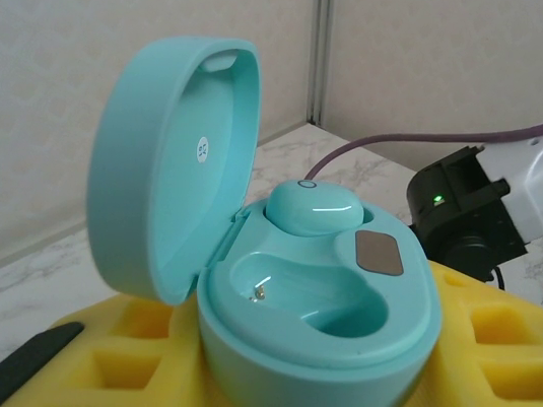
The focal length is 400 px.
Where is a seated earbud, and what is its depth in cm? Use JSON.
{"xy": [306, 208], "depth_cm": 7.9}
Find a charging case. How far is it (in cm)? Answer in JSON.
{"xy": [326, 320], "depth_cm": 6.4}
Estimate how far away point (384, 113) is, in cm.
91.7
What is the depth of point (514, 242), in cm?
26.1
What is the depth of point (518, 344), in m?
0.061
